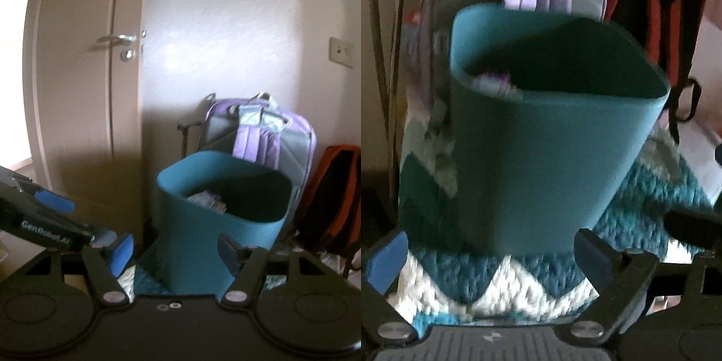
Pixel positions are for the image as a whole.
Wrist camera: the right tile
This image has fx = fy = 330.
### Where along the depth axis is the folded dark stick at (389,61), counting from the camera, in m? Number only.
0.585

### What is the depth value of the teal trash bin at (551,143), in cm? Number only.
28.6

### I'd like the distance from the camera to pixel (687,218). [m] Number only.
0.135

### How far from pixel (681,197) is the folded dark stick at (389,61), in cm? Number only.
65.0

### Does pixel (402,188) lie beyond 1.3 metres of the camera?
No

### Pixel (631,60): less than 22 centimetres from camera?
No

